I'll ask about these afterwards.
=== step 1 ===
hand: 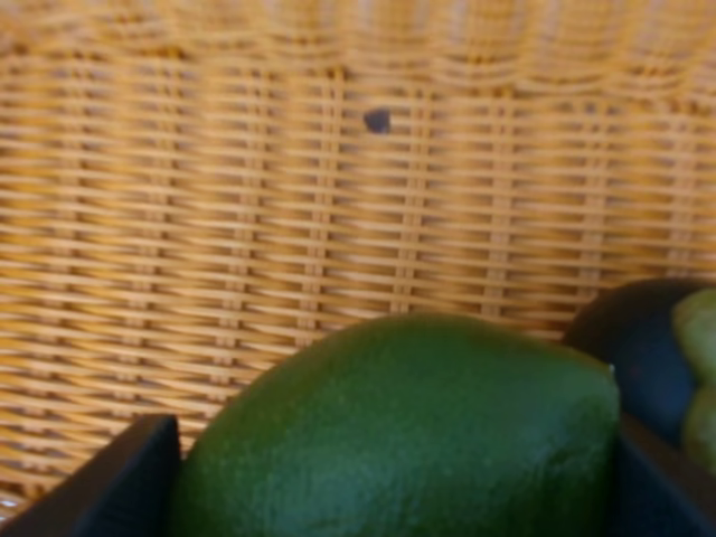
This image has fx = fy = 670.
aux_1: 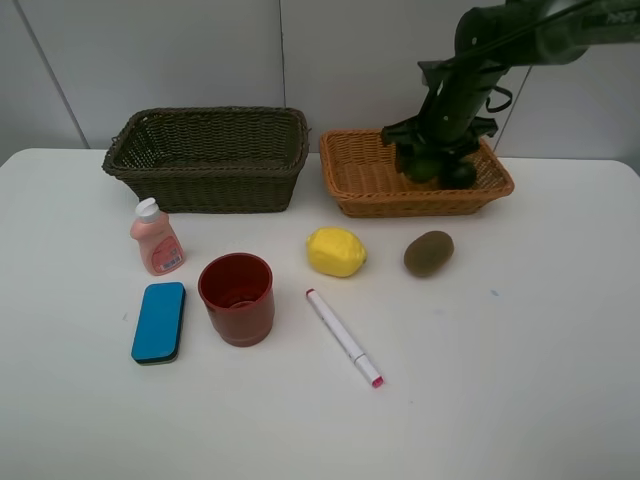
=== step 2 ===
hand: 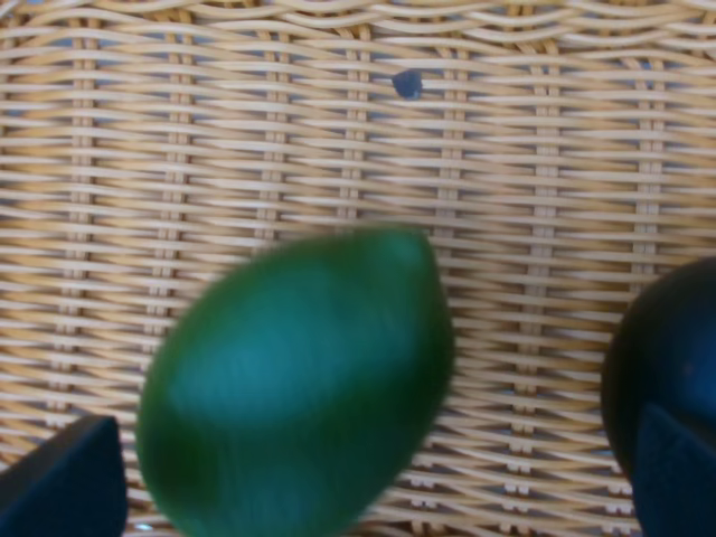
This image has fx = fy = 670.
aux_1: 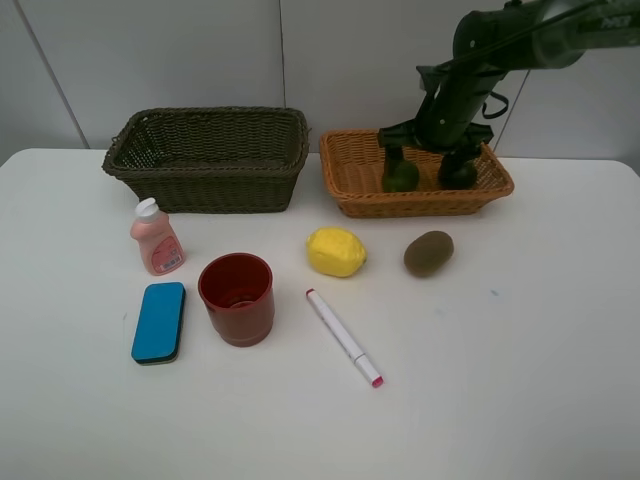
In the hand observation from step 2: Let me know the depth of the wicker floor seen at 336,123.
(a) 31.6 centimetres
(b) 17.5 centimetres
b
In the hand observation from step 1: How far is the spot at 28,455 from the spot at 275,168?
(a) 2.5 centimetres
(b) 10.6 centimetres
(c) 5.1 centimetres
b
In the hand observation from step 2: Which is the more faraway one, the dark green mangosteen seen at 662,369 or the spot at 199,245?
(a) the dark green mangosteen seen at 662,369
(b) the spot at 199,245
b
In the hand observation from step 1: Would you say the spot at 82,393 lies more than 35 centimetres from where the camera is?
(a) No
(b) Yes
a
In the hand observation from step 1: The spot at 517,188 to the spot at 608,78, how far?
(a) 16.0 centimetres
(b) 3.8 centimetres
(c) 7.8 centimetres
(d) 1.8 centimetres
b
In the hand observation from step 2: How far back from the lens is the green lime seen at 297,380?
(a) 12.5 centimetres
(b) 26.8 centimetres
a
